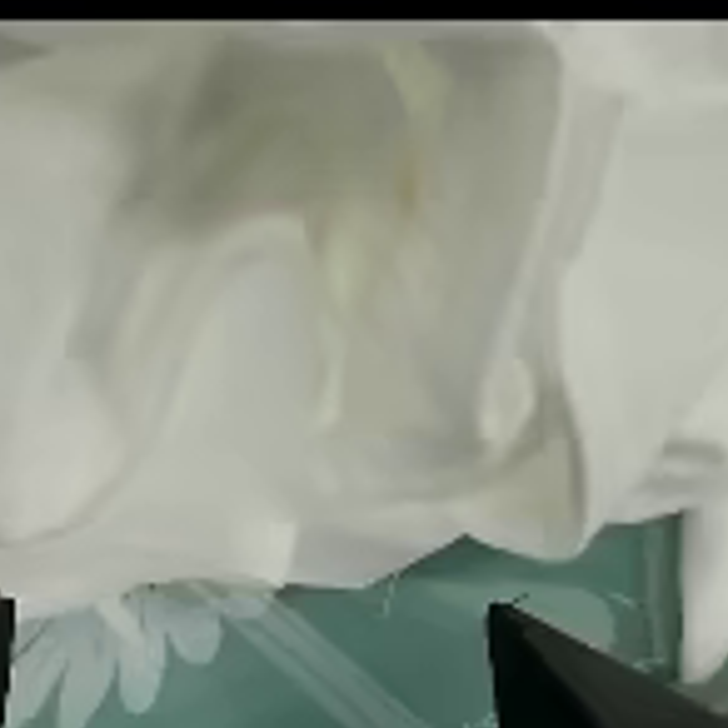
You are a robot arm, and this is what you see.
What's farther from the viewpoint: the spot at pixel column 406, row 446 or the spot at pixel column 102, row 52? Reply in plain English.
Between the spot at pixel column 102, row 52 and the spot at pixel column 406, row 446, the one that lies farther from the camera is the spot at pixel column 406, row 446.
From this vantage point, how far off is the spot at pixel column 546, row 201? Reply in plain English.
In this image, the depth of the spot at pixel column 546, row 201 is roughly 32.0 cm.
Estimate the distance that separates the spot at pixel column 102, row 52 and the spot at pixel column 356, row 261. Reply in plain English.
The direct distance between the spot at pixel column 102, row 52 and the spot at pixel column 356, row 261 works out to 8.6 cm.
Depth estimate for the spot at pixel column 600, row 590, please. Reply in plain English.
Judging by eye, the spot at pixel column 600, row 590 is 43.5 cm from the camera.
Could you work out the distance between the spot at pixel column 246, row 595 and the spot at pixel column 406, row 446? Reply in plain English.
The direct distance between the spot at pixel column 246, row 595 and the spot at pixel column 406, row 446 works out to 6.0 cm.
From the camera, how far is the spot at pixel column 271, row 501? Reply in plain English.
The spot at pixel column 271, row 501 lies at roughly 29.8 cm from the camera.
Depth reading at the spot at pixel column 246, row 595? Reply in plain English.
The distance between the camera and the spot at pixel column 246, row 595 comes out to 30.6 cm.
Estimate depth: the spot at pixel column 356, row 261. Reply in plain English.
Relative to the camera, the spot at pixel column 356, row 261 sits at a depth of 28.4 cm.
